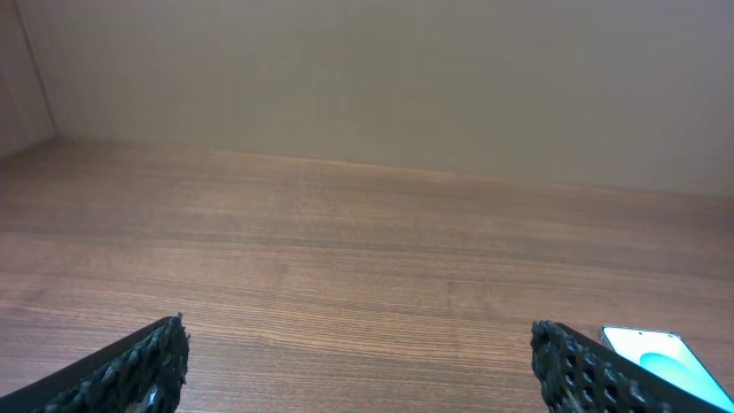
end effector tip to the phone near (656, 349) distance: 0.34 metres
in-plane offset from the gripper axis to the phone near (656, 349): right: 0.25 metres / down: 0.18 metres
